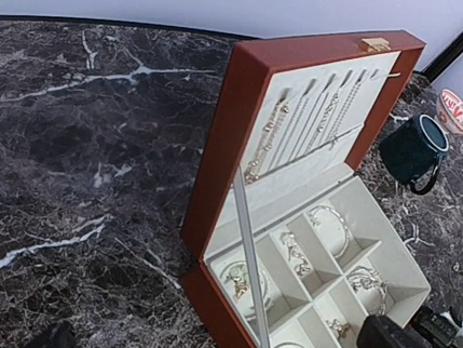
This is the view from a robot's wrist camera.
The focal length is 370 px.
**Question:** Does dragging the box near [301, 256] leftward take it away from the middle of the image?
**Answer:** No

**Question:** To make more packing room between the gripper and the mixed jewelry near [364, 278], which direction should the mixed jewelry be pushed, as seen from the camera, left or right?
**Answer:** Right

**Question:** Would a rightward sideways sweep of the gripper, in the camera's view, be the direction that could clip the mixed jewelry?
**Answer:** Yes

